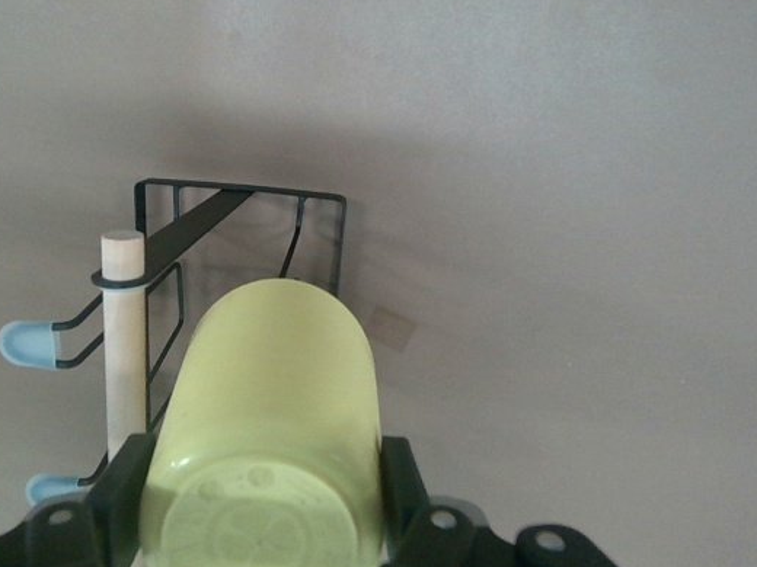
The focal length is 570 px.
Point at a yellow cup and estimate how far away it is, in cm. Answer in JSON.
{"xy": [262, 513], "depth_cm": 12.2}
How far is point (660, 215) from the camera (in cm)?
32.3
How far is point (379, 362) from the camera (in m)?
0.372
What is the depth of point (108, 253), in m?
0.185
